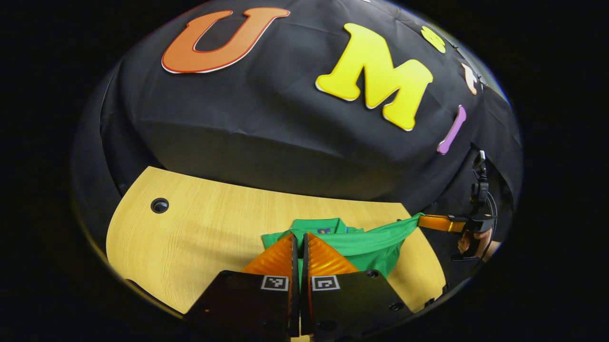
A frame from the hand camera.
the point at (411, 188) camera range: 61.8 centimeters
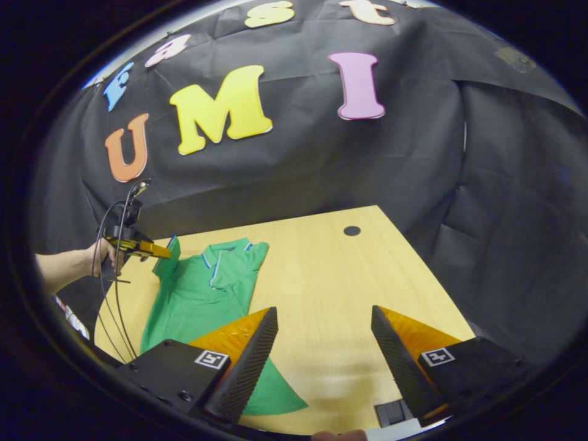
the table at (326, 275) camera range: 44.2 centimeters
